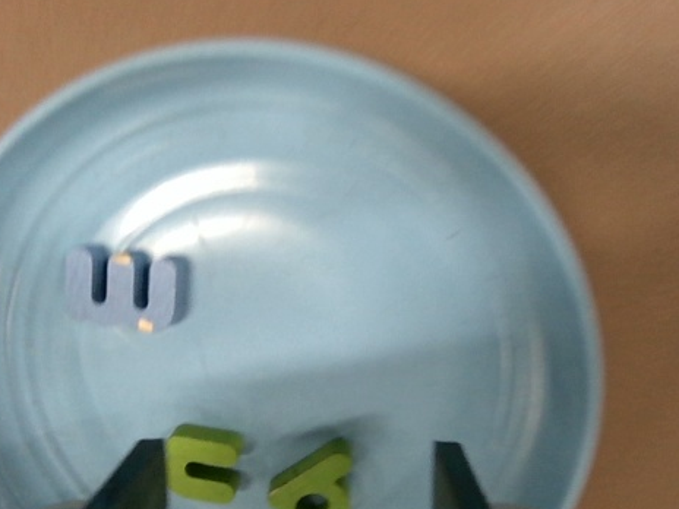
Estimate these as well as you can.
Could you estimate how far the blue plate at column 507, row 204 is from the fingertips of the gripper? Answer in centimeters. 9.9 centimetres
